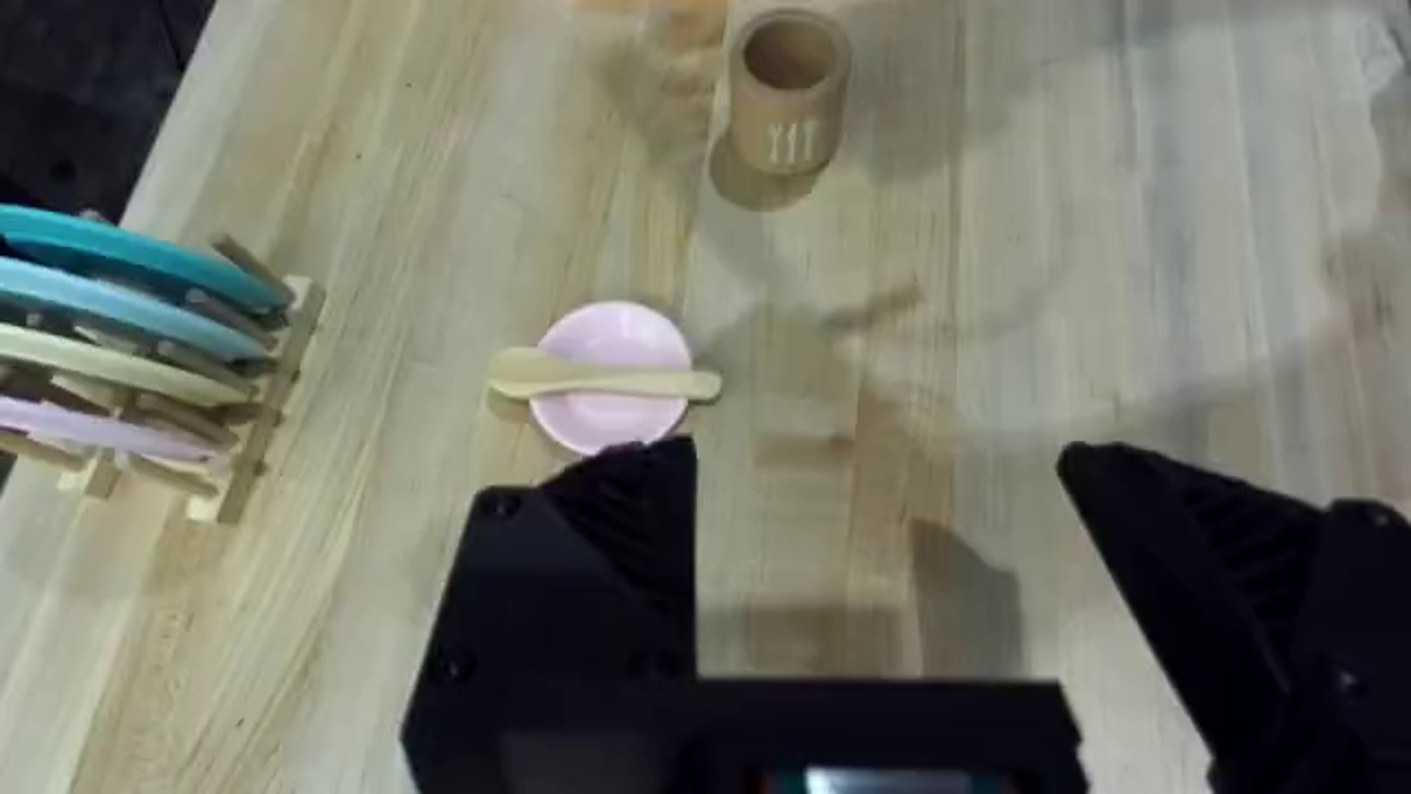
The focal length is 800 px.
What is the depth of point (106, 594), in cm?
37.0
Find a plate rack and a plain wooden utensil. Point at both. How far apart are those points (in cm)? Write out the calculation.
Plate rack: pixel (133, 331), depth ~ 31.1 cm
Plain wooden utensil: pixel (607, 380), depth ~ 37.9 cm
Gap in the image plane ~ 17.6 cm
Depth gap = 37.9 - 31.1 = 6.8 cm
Straight-line distance = sqrt(gap in the image plane**2 + depth gap**2) = sqrt(17.6**2 + 6.8**2) = 18.9 cm
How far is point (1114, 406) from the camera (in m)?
0.377
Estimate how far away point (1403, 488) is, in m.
0.357
